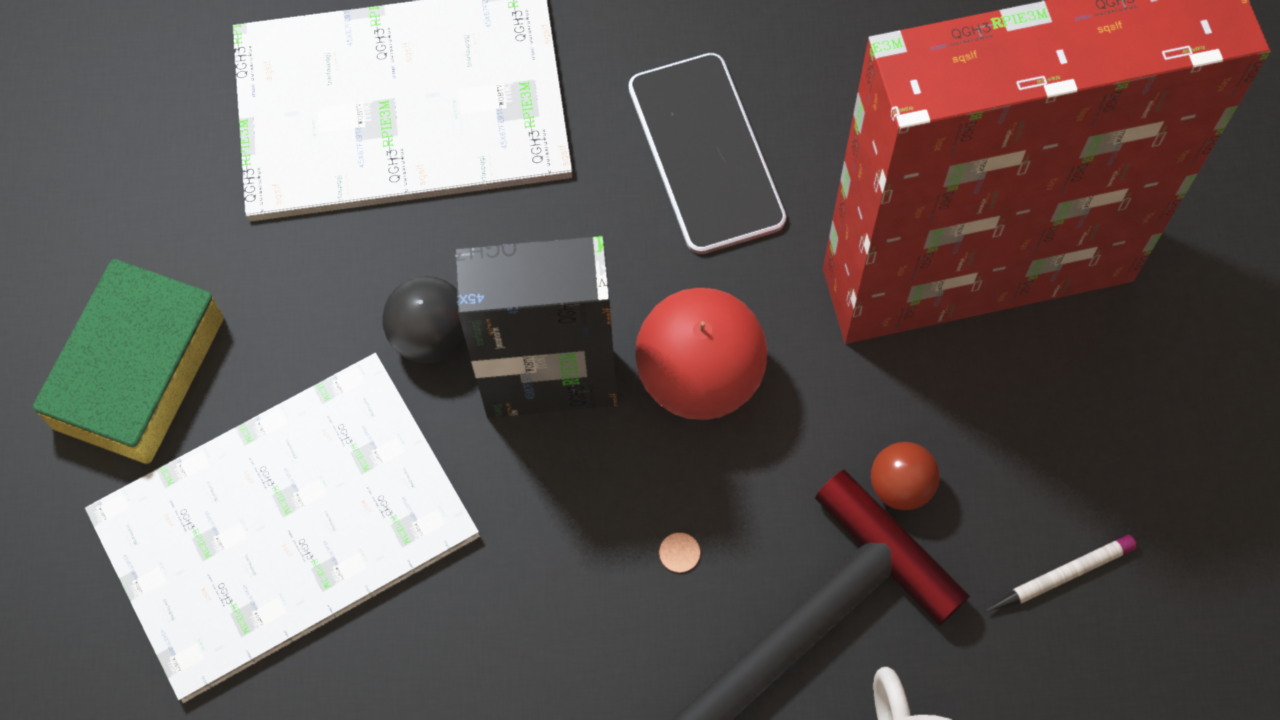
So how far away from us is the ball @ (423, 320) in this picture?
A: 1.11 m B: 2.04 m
A
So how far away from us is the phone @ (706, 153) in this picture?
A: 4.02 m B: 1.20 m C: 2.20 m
B
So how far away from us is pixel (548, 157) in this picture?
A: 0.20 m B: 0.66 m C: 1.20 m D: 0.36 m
C
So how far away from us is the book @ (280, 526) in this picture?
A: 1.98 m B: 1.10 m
B
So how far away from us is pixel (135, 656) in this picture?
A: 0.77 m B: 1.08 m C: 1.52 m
B
